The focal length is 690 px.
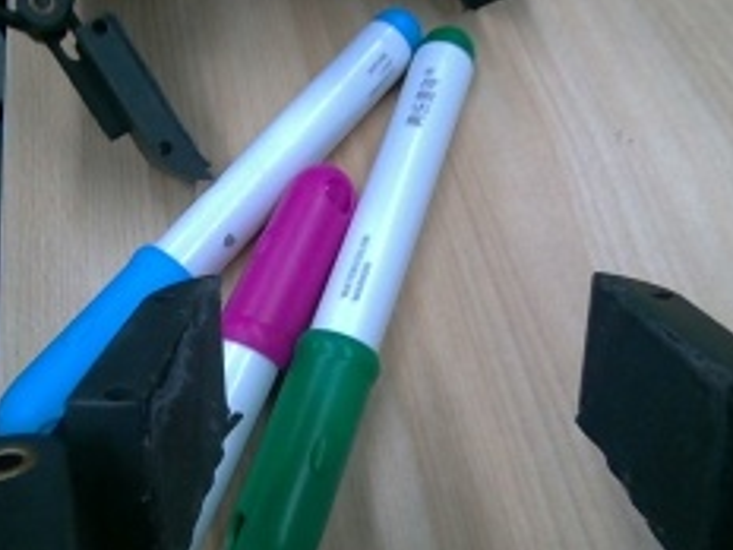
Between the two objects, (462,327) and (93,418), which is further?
(462,327)

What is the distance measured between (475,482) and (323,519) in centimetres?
3.1

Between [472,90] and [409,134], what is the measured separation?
1.39 inches

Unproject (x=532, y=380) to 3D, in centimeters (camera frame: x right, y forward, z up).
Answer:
(3.3, 14.0, -2.1)

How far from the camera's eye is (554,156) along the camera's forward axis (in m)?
0.167

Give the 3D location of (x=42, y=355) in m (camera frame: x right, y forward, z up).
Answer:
(-0.062, 0.130, -0.016)

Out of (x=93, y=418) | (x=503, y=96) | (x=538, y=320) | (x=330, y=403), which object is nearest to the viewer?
(x=93, y=418)

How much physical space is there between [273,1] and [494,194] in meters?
0.090

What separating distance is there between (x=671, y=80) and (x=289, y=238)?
0.109 m

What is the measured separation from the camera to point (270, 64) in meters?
0.186

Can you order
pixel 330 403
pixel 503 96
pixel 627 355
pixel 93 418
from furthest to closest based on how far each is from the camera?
pixel 503 96 > pixel 330 403 > pixel 627 355 > pixel 93 418

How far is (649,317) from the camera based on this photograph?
0.277 feet

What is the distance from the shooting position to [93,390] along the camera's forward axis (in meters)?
0.067

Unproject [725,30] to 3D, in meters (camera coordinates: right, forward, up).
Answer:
(0.095, 0.184, 0.065)

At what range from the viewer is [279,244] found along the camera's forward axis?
0.456 feet

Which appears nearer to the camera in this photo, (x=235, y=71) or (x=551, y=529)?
(x=551, y=529)

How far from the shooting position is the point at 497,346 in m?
0.144

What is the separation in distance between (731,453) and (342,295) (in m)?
0.077

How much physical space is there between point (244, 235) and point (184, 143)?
0.076 feet

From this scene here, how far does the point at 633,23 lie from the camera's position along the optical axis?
0.614 feet

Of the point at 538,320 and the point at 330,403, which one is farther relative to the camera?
the point at 538,320

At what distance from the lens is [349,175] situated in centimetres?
16.6

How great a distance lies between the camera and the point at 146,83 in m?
0.141
